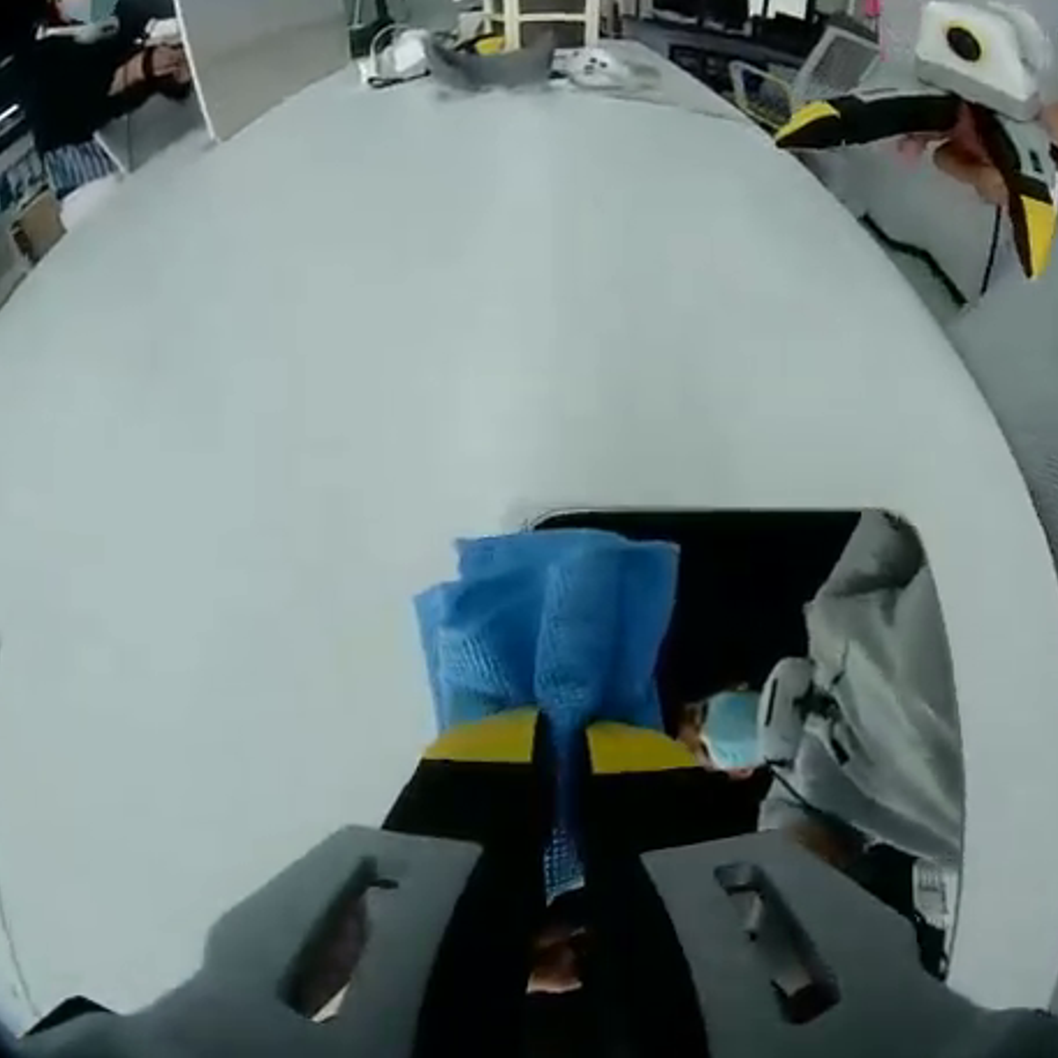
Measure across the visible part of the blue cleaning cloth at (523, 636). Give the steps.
Real size ≈ 6.5 cm
Opposite edges: (419, 626), (659, 651)
Size in the image = sqrt((659 - 419)^2 + (651 - 626)^2) = 241 px
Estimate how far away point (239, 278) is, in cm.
26.1
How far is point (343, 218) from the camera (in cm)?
28.9
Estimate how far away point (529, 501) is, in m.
0.173
